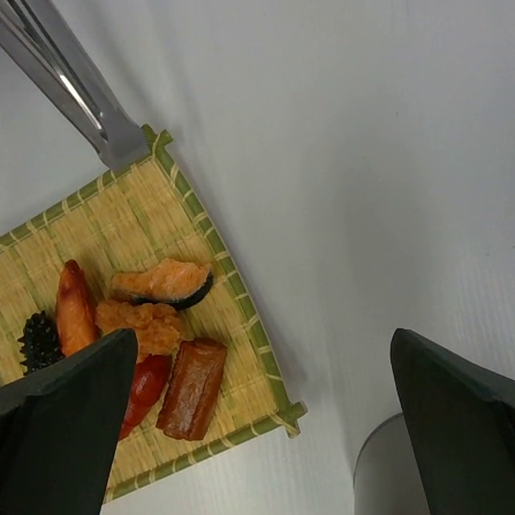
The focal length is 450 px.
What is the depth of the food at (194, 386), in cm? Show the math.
Real size ≈ 7.1 cm
Edge pixels: (179, 438), (208, 339)
Size in the image = sqrt((208 - 179)^2 + (438 - 339)^2) = 103 px
Depth = focal length * real size / size in the image = 450 * 7.1 / 103 = 31.0 cm
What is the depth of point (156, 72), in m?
0.322
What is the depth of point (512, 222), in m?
0.279
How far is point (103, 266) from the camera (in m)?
0.327
